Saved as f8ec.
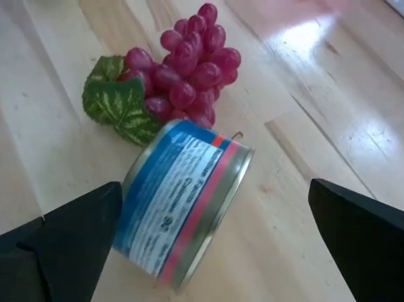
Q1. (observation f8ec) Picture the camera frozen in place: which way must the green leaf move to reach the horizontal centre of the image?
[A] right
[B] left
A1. A

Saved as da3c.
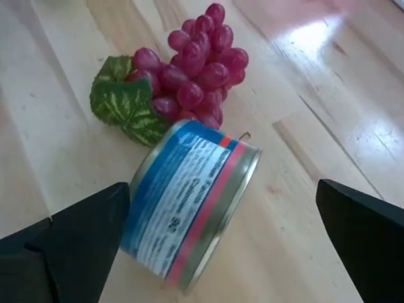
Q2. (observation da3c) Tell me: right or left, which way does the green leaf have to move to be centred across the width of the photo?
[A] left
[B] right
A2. B

